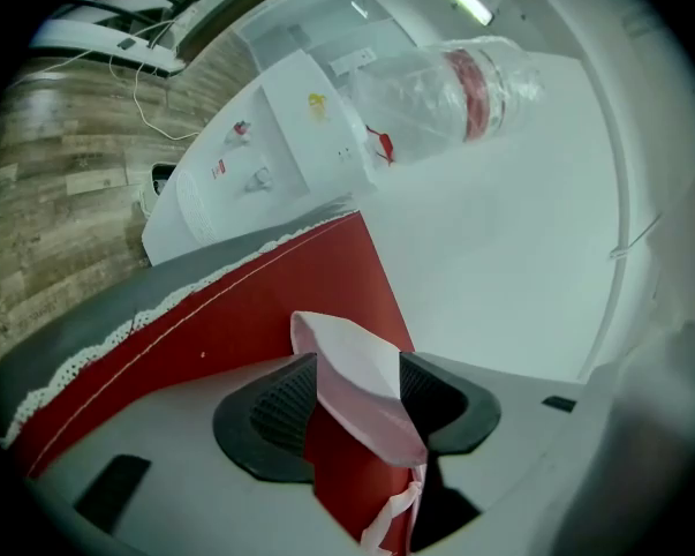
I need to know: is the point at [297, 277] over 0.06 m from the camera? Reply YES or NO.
YES
